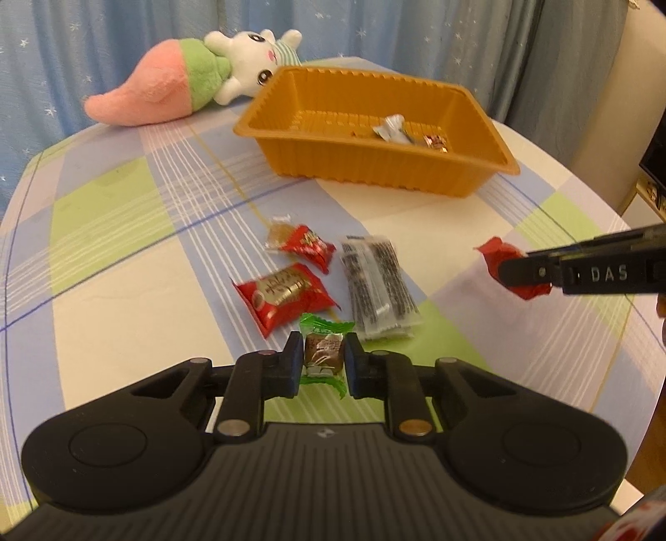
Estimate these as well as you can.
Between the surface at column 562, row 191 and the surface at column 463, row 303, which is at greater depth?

surface at column 562, row 191

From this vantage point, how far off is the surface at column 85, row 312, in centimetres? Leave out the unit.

20.8

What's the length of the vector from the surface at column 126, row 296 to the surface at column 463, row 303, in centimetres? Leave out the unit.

27.8

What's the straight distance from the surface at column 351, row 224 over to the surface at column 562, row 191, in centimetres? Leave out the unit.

32.9

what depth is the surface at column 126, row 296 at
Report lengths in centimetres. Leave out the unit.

22.2

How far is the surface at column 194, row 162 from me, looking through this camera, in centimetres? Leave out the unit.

33.8

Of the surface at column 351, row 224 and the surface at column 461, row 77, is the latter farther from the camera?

yes

